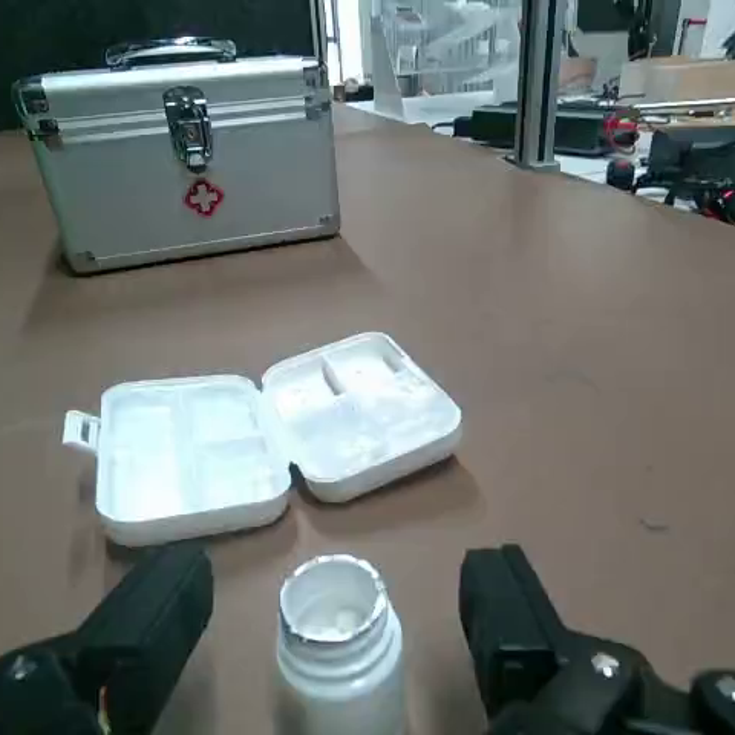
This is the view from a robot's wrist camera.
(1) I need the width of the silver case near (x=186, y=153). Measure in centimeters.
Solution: Roughly 15.3 centimeters
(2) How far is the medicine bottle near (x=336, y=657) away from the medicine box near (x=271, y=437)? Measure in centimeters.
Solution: Roughly 14.8 centimeters
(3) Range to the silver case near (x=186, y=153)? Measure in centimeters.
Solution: Roughly 49.1 centimeters
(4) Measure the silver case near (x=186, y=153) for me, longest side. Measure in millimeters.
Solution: Roughly 242 millimeters
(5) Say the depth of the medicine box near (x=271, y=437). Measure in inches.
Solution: Roughly 10.8 inches
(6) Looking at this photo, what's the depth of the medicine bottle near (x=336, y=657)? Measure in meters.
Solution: Roughly 0.136 meters
